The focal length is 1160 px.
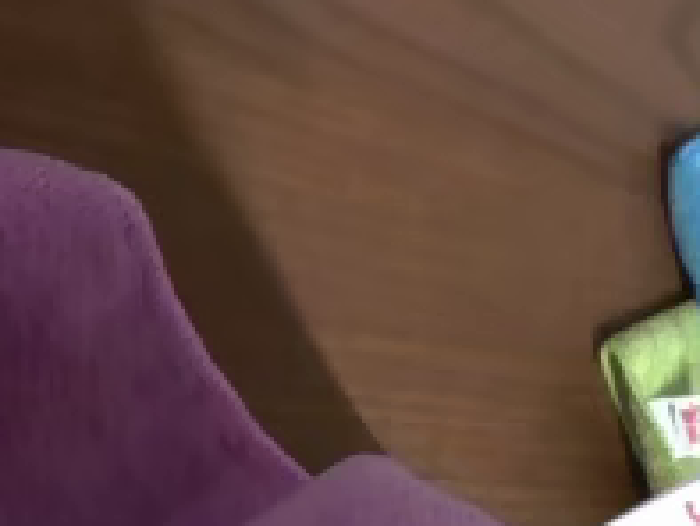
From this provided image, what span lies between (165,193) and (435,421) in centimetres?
9.9

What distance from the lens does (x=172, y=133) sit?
0.28 metres

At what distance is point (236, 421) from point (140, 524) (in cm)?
3.3

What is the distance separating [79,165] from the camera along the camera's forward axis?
0.27 meters

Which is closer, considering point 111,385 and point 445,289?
point 111,385

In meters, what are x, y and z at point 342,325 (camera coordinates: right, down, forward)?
(-0.001, 0.017, 0.310)

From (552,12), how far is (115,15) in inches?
6.10

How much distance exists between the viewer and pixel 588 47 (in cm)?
39.0

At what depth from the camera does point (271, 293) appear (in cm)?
29.6

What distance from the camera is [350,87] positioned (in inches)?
12.55

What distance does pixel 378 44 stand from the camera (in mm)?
327

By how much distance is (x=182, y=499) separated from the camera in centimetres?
26.3

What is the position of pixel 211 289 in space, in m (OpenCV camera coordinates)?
(-0.031, 0.007, 0.285)

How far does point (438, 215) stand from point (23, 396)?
13.5 centimetres

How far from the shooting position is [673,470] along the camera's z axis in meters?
0.36

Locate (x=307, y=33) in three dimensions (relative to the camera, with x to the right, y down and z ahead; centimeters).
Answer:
(-0.9, -5.8, 31.2)

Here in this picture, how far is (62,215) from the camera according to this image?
0.25 m

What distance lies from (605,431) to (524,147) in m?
0.10
